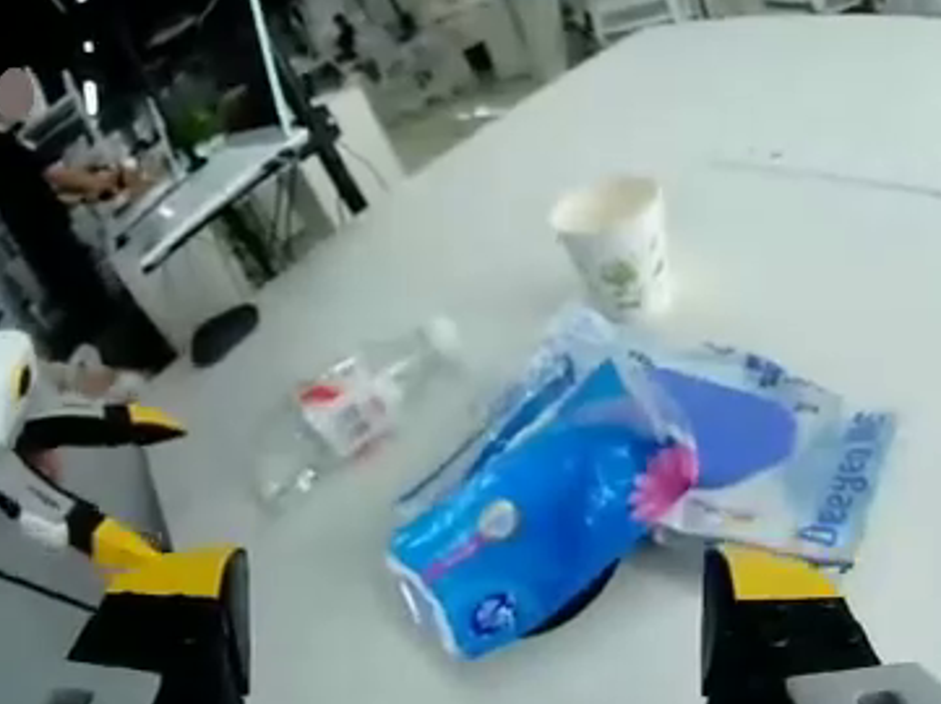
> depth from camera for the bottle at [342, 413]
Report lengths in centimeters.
Looks like 34.7 cm.
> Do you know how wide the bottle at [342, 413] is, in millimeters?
61 mm, roughly.
